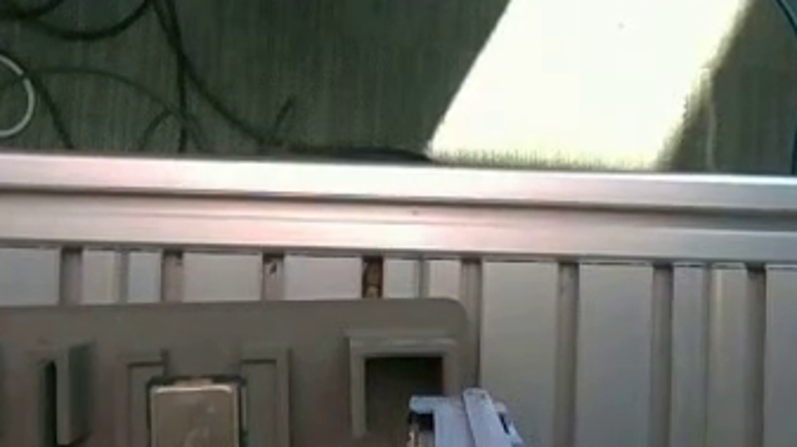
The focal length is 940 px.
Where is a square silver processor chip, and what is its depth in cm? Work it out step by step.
Location: (195, 412)
Opposite edges: (150, 426), (242, 426)
Apparent span = 242 - 150 = 92 px
Real span: about 3.4 cm
Depth = focal length * real span / apparent span = 940 * 3.4 / 92 = 34.7 cm
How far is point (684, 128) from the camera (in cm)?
126.1
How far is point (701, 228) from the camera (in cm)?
39.0
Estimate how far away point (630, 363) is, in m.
0.386
